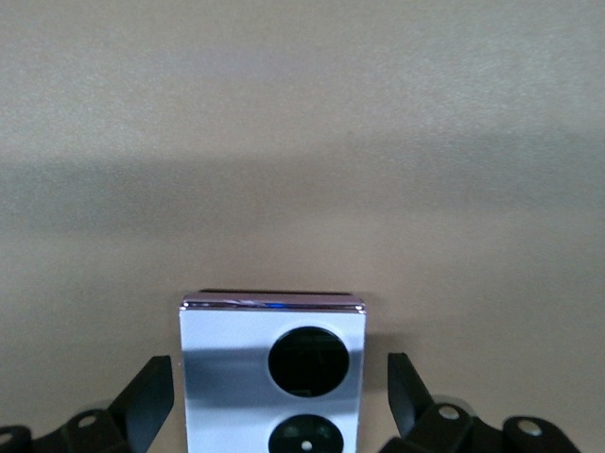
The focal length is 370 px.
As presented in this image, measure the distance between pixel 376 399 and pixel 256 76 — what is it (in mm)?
147

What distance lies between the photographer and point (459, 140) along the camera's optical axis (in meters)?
0.141

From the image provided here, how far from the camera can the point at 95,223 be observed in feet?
0.478

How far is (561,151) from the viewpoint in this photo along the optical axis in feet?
0.468

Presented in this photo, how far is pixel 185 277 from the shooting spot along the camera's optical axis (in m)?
0.152

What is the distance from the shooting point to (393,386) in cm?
13.9

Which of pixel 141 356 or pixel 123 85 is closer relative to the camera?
pixel 123 85

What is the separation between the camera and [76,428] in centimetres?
10.0

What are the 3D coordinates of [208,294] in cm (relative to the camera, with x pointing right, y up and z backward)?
(-3.9, -2.7, -14.7)

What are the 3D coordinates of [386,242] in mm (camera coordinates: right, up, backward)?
(33, -6, -150)

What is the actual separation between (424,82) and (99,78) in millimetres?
121

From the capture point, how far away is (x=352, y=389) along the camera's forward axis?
0.146 m

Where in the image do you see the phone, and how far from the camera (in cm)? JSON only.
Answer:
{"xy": [272, 363], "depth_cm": 14.2}

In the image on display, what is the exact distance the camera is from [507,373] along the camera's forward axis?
0.537 feet

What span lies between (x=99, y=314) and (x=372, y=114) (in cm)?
14.0

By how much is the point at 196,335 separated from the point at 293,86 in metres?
0.101

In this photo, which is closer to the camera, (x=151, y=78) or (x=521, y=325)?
(x=151, y=78)

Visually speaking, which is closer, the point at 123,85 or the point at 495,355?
the point at 123,85
